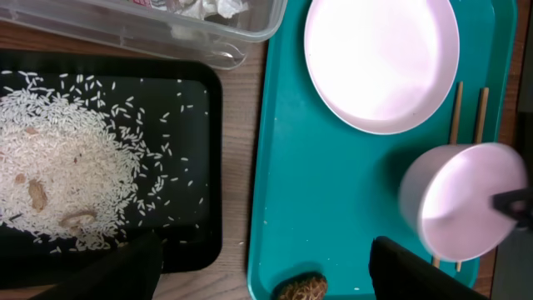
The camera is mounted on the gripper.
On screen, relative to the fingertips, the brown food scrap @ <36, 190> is higher.
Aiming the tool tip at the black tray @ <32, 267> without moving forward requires 8.3 inches left and 5.1 inches down.
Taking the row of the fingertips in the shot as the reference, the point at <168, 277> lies below it.
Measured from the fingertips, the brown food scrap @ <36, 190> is 9.8 inches away.
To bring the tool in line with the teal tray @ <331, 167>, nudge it right.
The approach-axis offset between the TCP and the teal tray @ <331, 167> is 7.7 inches.
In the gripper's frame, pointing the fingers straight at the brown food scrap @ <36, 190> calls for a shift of 8.1 inches left and 2.5 inches down.
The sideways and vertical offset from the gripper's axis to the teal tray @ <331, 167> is 2.9 inches right and 3.2 inches down.
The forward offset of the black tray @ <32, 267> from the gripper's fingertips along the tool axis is 3.9 inches.
